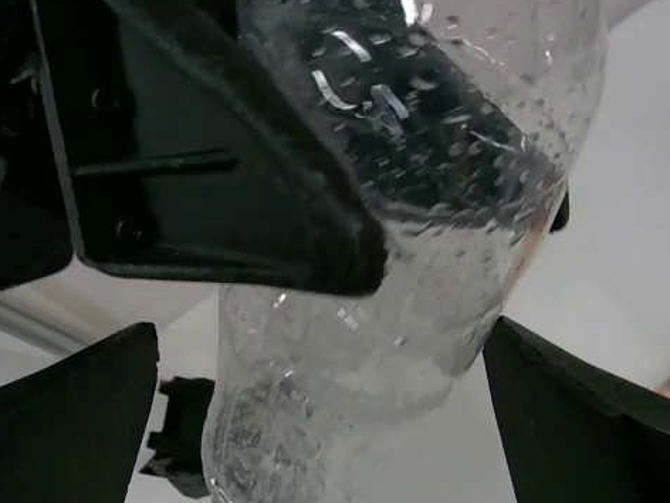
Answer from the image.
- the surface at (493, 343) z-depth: 0.139 m
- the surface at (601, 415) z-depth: 0.083 m
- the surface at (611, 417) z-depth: 0.082 m
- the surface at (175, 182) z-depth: 0.120 m
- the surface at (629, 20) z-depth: 0.580 m
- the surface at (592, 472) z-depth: 0.085 m
